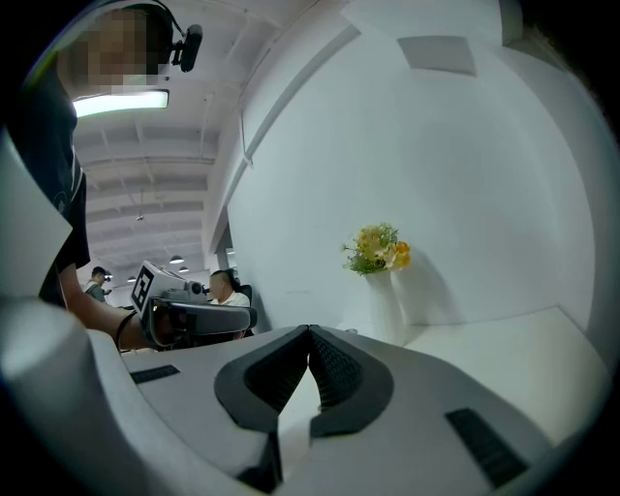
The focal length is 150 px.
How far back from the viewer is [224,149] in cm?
168.4

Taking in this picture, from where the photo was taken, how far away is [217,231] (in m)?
2.606

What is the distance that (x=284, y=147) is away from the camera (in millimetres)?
803

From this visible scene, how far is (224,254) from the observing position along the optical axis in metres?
4.189

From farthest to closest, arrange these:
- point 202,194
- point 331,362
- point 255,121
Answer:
1. point 202,194
2. point 255,121
3. point 331,362

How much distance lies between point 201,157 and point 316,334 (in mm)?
3122

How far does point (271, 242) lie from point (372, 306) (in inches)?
32.43

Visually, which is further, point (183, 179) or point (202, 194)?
point (202, 194)

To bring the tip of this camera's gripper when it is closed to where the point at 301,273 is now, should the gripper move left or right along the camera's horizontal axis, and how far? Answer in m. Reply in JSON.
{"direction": "left", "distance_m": 0.045}

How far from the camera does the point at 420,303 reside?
39.3 centimetres

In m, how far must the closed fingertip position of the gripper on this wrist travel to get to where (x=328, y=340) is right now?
0.029

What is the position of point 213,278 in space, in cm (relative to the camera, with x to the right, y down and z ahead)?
(-82.3, 25.3, 109.4)

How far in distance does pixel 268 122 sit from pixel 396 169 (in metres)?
1.012

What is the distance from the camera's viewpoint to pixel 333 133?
1.793 feet

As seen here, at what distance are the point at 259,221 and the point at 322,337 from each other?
1170 mm

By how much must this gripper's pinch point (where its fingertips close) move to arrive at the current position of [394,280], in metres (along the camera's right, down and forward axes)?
(0.293, 0.056, 0.348)

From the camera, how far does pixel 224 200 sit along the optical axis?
174.4cm

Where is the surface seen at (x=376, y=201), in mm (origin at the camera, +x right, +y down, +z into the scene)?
(229, -163, 474)

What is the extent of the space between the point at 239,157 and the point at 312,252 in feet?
4.106

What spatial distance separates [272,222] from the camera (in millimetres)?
983

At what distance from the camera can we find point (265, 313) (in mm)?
1290

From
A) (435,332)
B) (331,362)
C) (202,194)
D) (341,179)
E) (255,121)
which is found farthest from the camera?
(202,194)

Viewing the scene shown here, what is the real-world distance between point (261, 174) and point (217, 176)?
1.624 metres

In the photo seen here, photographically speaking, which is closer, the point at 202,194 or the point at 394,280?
the point at 394,280

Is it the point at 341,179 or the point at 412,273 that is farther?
the point at 341,179

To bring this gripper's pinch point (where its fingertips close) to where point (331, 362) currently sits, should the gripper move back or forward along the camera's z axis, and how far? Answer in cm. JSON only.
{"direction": "back", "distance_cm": 2.7}

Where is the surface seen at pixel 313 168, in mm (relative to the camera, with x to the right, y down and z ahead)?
(12, -392, 659)
